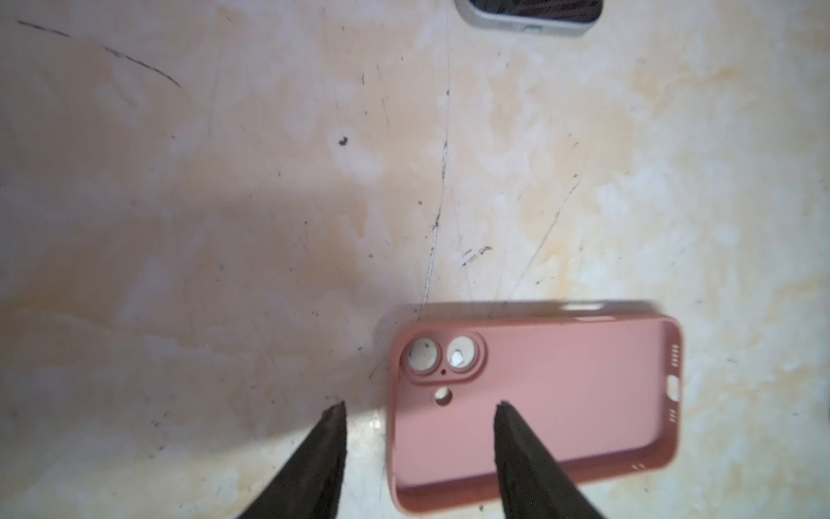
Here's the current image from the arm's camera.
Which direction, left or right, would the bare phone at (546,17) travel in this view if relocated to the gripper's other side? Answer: left
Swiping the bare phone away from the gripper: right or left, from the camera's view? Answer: right
